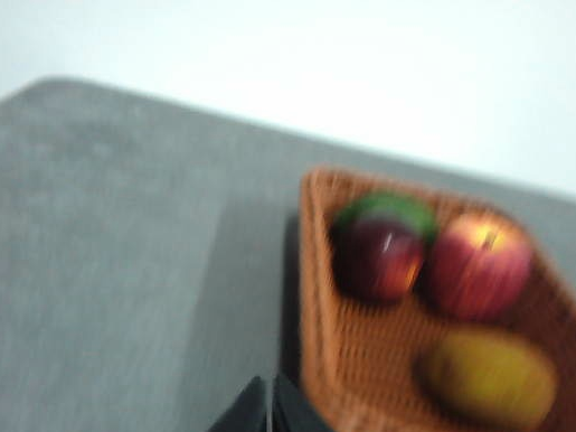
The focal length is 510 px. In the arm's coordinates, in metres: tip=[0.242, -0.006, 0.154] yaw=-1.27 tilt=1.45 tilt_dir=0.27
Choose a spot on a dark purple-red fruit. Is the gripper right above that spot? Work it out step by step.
Dark purple-red fruit: pixel (379, 261)
Spot straight below the gripper: below the image
Gap right in the image ≈ 0.091 m
Gap up in the image ≈ 0.222 m
Image right, in the arm's axes = (cos(yaw), sin(yaw)) = (cos(-1.27), sin(-1.27)) = (0.296, -0.955)
Image up, in the arm's axes = (-sin(yaw), cos(yaw)) = (0.955, 0.296)
Move = gap right * image right + gap up * image up = 0.091 * (0.296, -0.955) + 0.222 * (0.955, 0.296) = (0.239, -0.021) m
New position = tip + move = (0.242, -0.006) + (0.239, -0.021) = (0.481, -0.027) m
Length of the move = sqrt(0.239^2 + (-0.021)^2) = 0.240 m
Lined up (within 0.02 m)? 0.240 >= 0.02, so no
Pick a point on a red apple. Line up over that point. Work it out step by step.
Red apple: pixel (480, 268)
Spot straight below the gripper: below the image
Gap right in the image ≈ 0.158 m
Gap up in the image ≈ 0.217 m
Image right, in the arm's axes = (cos(yaw), sin(yaw)) = (cos(-1.27), sin(-1.27)) = (0.296, -0.955)
Image up, in the arm's axes = (-sin(yaw), cos(yaw)) = (0.955, 0.296)
Move = gap right * image right + gap up * image up = 0.158 * (0.296, -0.955) + 0.217 * (0.955, 0.296) = (0.254, -0.087) m
New position = tip + move = (0.242, -0.006) + (0.254, -0.087) = (0.496, -0.093) m
Length of the move = sqrt(0.254^2 + (-0.087)^2) = 0.268 m
Lined up to begin with (within 0.02 m)? 0.268 >= 0.02, so no
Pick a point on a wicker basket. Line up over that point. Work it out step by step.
Wicker basket: pixel (351, 415)
Spot straight below the gripper: below the image
Gap right in the image ≈ 0.049 m
Gap up in the image ≈ 0.068 m
Image right, in the arm's axes = (cos(yaw), sin(yaw)) = (cos(-1.27), sin(-1.27)) = (0.296, -0.955)
Image up, in the arm's axes = (-sin(yaw), cos(yaw)) = (0.955, 0.296)
Move = gap right * image right + gap up * image up = 0.049 * (0.296, -0.955) + 0.068 * (0.955, 0.296) = (0.079, -0.027) m
New position = tip + move = (0.242, -0.006) + (0.079, -0.027) = (0.321, -0.033) m
Length of the move = sqrt(0.079^2 + (-0.027)^2) = 0.083 m
Lined up to begin with (within 0.02 m)? 0.083 >= 0.02, so no
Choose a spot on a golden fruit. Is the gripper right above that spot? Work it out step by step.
Golden fruit: pixel (488, 379)
Spot straight below the gripper: below the image
Gap right in the image ≈ 0.131 m
Gap up in the image ≈ 0.115 m
Image right, in the arm's axes = (cos(yaw), sin(yaw)) = (cos(-1.27), sin(-1.27)) = (0.296, -0.955)
Image up, in the arm's axes = (-sin(yaw), cos(yaw)) = (0.955, 0.296)
Move = gap right * image right + gap up * image up = 0.131 * (0.296, -0.955) + 0.115 * (0.955, 0.296) = (0.149, -0.091) m
New position = tip + move = (0.242, -0.006) + (0.149, -0.091) = (0.391, -0.097) m
Length of the move = sqrt(0.149^2 + (-0.091)^2) = 0.175 m
Lined up (within 0.02 m)? 0.175 >= 0.02, so no
